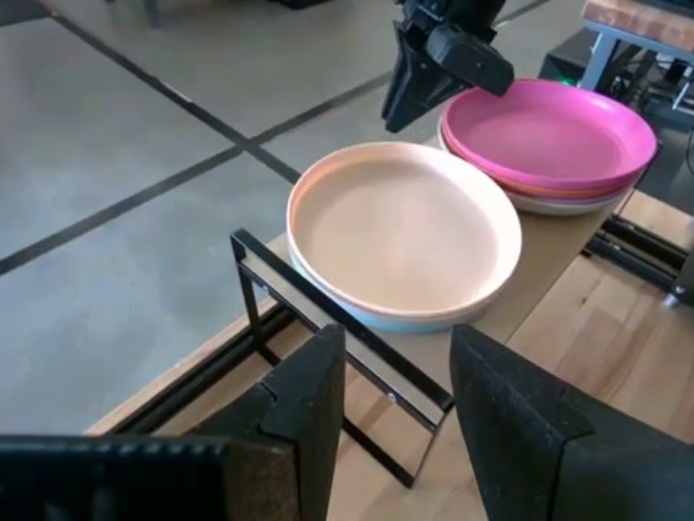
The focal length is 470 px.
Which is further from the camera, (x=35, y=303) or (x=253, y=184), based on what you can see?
(x=253, y=184)

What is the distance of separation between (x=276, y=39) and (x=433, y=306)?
10.230 ft

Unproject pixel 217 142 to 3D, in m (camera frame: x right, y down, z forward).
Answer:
(-0.607, -0.554, 2.222)

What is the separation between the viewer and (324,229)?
1.341 ft

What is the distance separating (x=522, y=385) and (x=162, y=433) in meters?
0.430

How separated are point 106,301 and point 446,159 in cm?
146.7

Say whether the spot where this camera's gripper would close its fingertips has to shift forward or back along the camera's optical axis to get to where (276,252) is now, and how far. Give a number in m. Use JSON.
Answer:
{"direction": "forward", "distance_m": 0.280}

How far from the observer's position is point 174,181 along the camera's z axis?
6.595 feet

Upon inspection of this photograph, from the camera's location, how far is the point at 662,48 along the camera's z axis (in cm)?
131.2

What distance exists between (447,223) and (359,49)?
2915 mm

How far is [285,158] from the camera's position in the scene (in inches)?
85.10

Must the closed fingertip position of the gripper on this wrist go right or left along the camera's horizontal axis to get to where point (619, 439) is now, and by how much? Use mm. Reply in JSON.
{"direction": "right", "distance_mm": 21}

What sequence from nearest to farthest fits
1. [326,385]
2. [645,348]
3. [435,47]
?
[326,385]
[435,47]
[645,348]

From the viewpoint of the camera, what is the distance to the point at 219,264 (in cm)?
170.3

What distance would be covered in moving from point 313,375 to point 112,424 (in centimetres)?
41.7

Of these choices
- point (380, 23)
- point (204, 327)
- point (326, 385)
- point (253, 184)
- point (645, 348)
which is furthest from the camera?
point (380, 23)

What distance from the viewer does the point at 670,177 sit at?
6.703 ft

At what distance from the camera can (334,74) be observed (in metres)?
2.772

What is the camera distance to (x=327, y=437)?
3.02 inches

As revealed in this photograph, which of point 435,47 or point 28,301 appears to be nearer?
point 435,47

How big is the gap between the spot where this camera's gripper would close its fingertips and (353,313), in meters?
0.217

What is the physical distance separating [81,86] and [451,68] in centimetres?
275.7

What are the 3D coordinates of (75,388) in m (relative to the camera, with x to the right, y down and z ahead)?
(-0.777, 0.367, 1.354)

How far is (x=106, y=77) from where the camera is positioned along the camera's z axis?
8.474ft

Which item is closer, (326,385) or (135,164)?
(326,385)

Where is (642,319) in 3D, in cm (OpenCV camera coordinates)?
(35.9, 7.1, 55.3)

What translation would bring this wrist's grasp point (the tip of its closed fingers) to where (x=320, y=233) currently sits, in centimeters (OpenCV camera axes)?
(-3.6, -4.3, 29.7)
